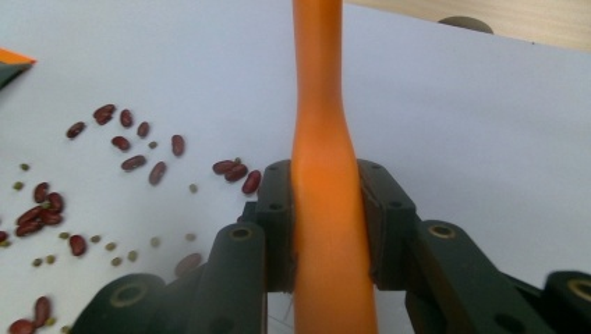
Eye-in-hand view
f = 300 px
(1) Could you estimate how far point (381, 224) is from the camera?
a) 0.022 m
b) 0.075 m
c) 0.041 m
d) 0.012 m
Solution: b)
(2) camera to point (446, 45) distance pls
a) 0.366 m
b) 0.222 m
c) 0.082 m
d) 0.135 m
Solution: b)
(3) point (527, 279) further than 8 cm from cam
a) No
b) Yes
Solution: b)
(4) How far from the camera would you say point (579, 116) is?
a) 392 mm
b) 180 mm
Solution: b)
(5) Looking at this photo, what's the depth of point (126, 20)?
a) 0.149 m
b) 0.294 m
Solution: b)
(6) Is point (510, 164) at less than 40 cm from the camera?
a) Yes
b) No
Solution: a)
